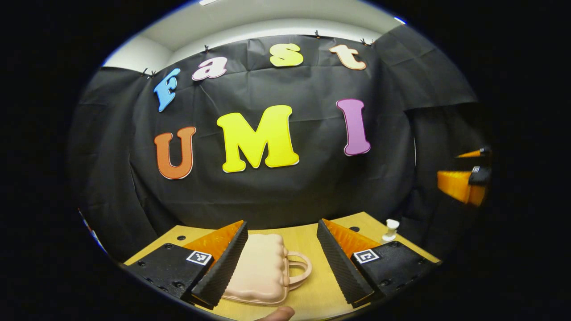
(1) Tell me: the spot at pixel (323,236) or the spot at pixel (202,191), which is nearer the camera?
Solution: the spot at pixel (323,236)
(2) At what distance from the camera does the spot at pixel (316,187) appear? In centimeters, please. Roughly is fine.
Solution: 60 cm
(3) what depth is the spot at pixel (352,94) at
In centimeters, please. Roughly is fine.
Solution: 58 cm
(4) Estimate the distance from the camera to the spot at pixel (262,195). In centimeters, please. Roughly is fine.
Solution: 59 cm
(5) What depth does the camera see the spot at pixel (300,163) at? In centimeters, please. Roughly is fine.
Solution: 59 cm
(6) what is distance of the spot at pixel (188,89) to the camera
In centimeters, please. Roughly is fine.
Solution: 55 cm
